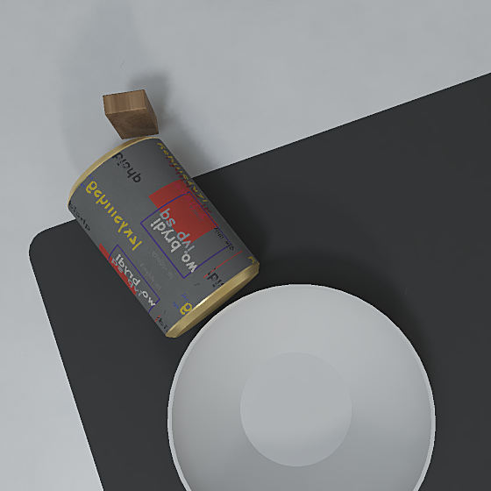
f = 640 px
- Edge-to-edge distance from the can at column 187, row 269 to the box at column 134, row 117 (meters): 0.015 m
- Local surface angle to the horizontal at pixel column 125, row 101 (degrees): 0°
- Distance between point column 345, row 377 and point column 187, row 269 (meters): 0.138 m
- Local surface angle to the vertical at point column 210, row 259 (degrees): 67°
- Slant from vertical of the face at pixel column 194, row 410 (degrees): 42°
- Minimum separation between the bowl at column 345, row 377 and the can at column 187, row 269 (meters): 0.005 m
